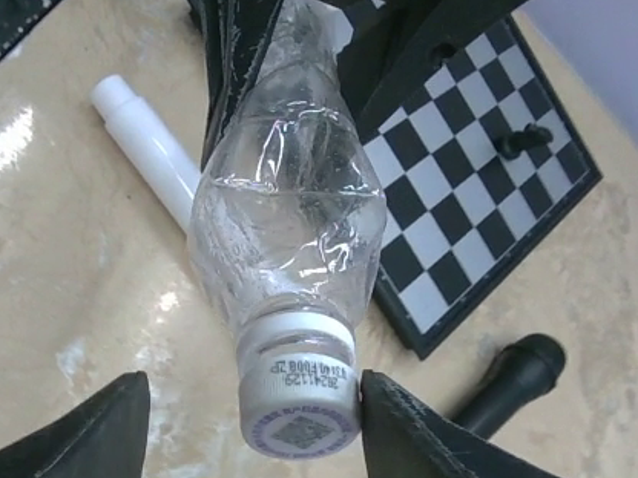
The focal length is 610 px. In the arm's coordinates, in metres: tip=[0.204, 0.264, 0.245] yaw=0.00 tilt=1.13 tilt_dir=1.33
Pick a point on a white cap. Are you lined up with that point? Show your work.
White cap: at (298, 397)
Where the gripper would land, going straight down: (251, 386)
Offset right in the image ≈ 0.003 m
Offset up in the image ≈ -0.004 m
Image right, in the arm's axes = (cos(yaw), sin(yaw)) = (cos(0.00), sin(0.00)) = (1.000, 0.000)
Image up, in the arm's axes = (-sin(yaw), cos(yaw)) = (0.000, 1.000)
Move = offset right × image right + offset up × image up = 0.003 × (1.000, 0.000) + (-0.004) × (0.000, 1.000) = (0.003, -0.004) m
New position = tip + move = (0.204, 0.264) + (0.003, -0.004) = (0.207, 0.260) m
Distance to move = √(0.003² + (-0.004)²) = 0.005 m
Lined up (within 0.02 m)? 0.005 < 0.02, so yes
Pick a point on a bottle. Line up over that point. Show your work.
Bottle: at (287, 213)
Where the gripper would land, going straight down: (251, 386)
Offset right in the image ≈ 0.012 m
Offset up in the image ≈ 0.048 m
Image right, in the arm's axes = (cos(yaw), sin(yaw)) = (cos(0.00), sin(0.00)) = (1.000, 0.000)
Image up, in the arm's axes = (-sin(yaw), cos(yaw)) = (0.000, 1.000)
Move = offset right × image right + offset up × image up = 0.012 × (1.000, 0.000) + 0.048 × (0.000, 1.000) = (0.012, 0.048) m
New position = tip + move = (0.204, 0.264) + (0.012, 0.048) = (0.216, 0.312) m
Distance to move = √(0.012² + 0.048²) = 0.049 m
Lined up already (within 0.02 m)? 0.049 ≥ 0.02, so no
